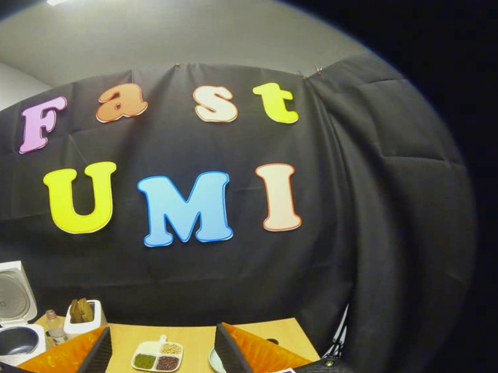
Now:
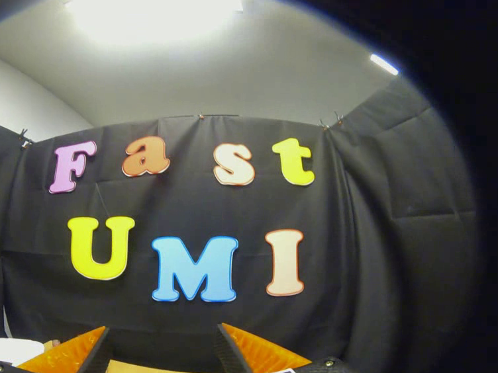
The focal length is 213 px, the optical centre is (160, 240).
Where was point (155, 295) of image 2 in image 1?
[148, 241]
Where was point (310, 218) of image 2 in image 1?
[299, 154]
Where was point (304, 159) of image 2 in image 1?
[286, 101]
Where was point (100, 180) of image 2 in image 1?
[73, 130]
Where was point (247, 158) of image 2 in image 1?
[228, 98]
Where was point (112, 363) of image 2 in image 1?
[114, 330]
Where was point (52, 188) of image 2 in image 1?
[22, 149]
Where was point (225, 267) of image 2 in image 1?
[218, 203]
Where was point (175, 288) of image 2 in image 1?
[168, 231]
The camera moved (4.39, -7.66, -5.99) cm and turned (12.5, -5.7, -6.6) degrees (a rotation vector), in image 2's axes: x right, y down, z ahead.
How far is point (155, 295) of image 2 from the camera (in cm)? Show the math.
Same point in image 1: (148, 241)
Lens distortion: too large to triangulate
Depth ≈ 87.1 cm
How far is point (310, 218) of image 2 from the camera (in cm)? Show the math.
Same point in image 1: (299, 154)
Lens distortion: too large to triangulate
Depth ≈ 75.4 cm
